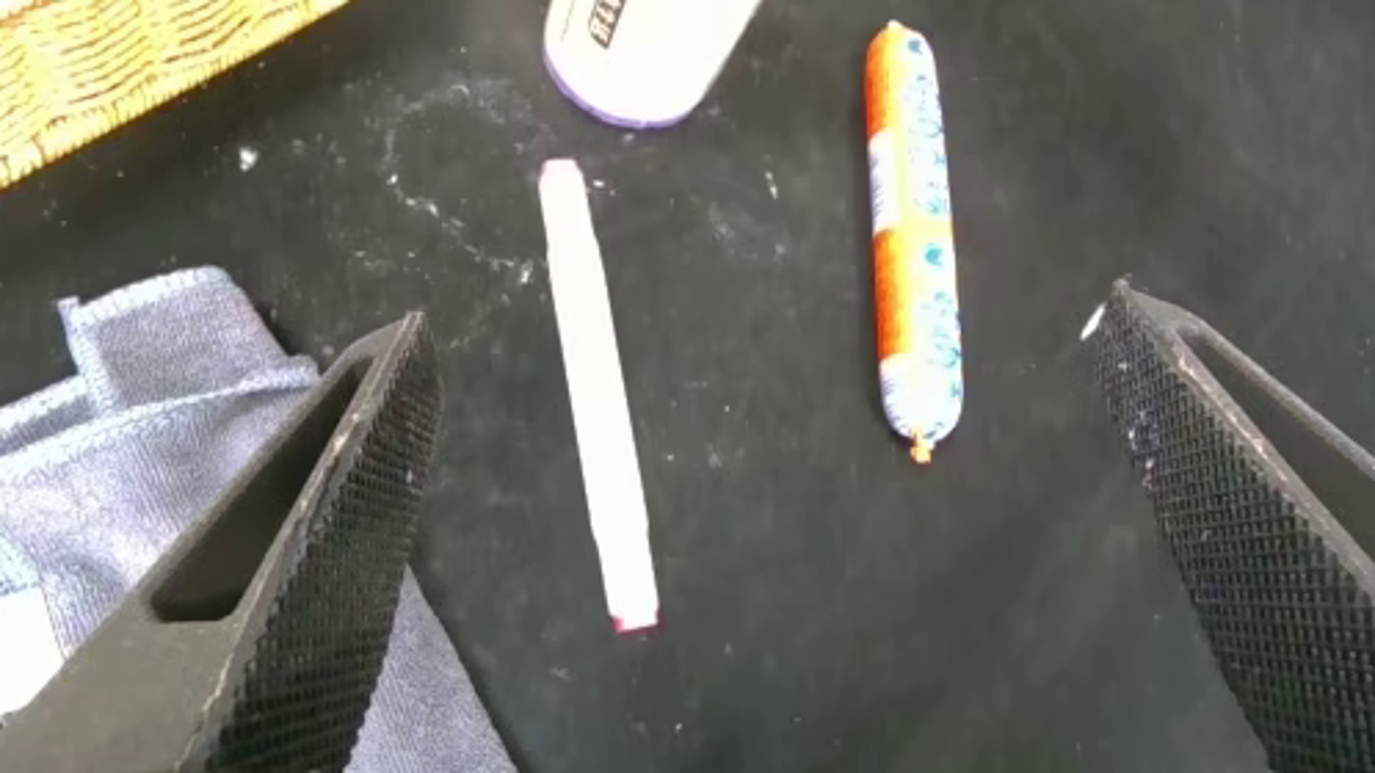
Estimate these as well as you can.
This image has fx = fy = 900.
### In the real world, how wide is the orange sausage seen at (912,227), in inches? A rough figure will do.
1 inch.

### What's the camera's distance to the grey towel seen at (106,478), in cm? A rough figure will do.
21 centimetres.

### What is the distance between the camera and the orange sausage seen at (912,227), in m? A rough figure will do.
0.32 metres.

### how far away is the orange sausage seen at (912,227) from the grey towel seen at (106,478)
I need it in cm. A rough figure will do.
25 centimetres.

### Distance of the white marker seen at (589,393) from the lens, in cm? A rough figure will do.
28 centimetres.

